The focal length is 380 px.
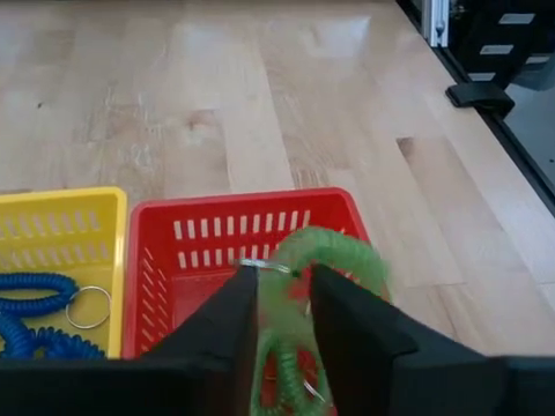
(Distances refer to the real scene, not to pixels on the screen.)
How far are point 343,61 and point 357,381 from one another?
1.196ft

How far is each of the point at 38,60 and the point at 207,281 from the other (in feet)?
0.931

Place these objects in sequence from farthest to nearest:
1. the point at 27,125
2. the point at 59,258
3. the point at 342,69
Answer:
the point at 342,69 → the point at 27,125 → the point at 59,258

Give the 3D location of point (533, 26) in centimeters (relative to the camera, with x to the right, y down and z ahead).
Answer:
(35.3, -25.3, 55.0)

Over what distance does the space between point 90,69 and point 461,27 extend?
48.9cm

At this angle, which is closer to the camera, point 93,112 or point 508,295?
point 508,295

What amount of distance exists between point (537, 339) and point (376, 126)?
18.9 centimetres

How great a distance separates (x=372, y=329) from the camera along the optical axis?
6.8cm

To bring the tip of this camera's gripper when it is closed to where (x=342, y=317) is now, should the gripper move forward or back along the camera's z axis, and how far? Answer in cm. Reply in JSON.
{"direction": "back", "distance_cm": 3.1}

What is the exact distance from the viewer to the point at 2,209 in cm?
17.5

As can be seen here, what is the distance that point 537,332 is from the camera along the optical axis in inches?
9.13

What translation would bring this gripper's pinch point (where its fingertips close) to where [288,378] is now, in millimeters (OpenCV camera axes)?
(5, 61, 67)

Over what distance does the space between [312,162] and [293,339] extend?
0.491 feet

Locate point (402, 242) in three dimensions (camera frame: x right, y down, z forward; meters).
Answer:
(0.084, 0.023, 0.259)

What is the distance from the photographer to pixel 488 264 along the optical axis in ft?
0.840

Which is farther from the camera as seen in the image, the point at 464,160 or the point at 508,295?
the point at 464,160

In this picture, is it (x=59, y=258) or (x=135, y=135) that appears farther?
(x=135, y=135)

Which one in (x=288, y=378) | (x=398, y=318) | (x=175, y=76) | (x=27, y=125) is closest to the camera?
(x=398, y=318)

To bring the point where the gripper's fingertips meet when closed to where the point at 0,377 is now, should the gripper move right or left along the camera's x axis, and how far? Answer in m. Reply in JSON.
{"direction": "left", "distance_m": 0.027}

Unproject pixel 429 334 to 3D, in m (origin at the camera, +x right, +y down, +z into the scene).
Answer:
(0.026, 0.022, 0.067)

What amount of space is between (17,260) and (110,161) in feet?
0.326

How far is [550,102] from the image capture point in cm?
168.7

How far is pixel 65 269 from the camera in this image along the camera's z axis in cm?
21.0

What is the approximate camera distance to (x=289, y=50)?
15.25 inches

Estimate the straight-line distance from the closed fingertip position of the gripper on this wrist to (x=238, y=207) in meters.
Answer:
0.089

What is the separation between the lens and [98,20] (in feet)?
1.267

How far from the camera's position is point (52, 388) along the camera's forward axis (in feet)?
0.110
